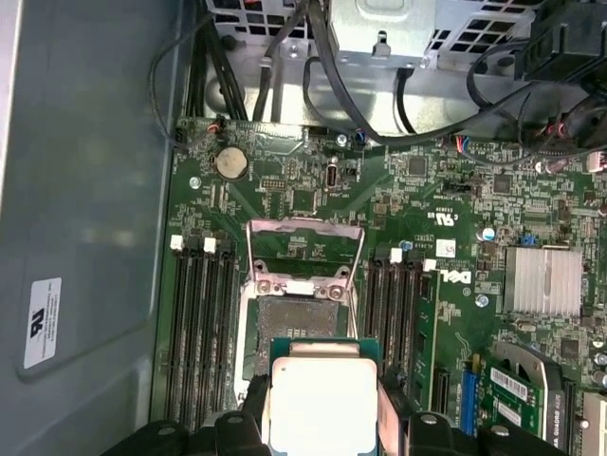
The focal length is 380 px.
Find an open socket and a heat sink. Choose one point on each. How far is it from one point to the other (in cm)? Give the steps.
Open socket: pixel (299, 328), depth ≈ 24.4 cm
Heat sink: pixel (542, 279), depth ≈ 23.6 cm
Difference in the image plane ≈ 15.8 cm
Depth difference = 24.4 - 23.6 = 0.8 cm
Distance = √(difference in the image plane² + depth difference²) = √(15.8² + 0.8²) = 15.8 cm
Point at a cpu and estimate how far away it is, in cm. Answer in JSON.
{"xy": [321, 408], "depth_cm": 14.9}
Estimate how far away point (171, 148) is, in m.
0.246
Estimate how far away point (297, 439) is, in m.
0.151
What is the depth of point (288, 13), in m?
0.234
